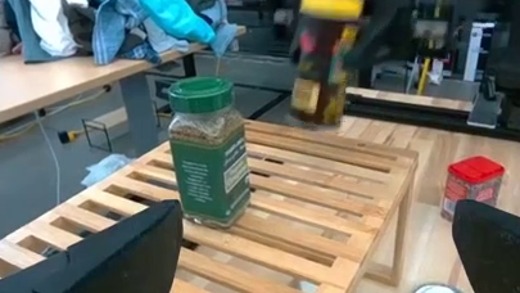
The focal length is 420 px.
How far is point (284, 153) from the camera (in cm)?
42.2
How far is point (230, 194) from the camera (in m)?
0.307
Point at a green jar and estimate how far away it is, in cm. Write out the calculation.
Position in the image: (206, 129)
Edges: (201, 78), (216, 226)
Span in the image = sqrt((216 - 201)^2 + (226 - 78)^2) = 149 px
Real span ≈ 11.0 cm
Depth = focal length * real span / span in the image = 420 * 11.0 / 149 = 31.0 cm
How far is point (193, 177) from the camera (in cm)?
30.1
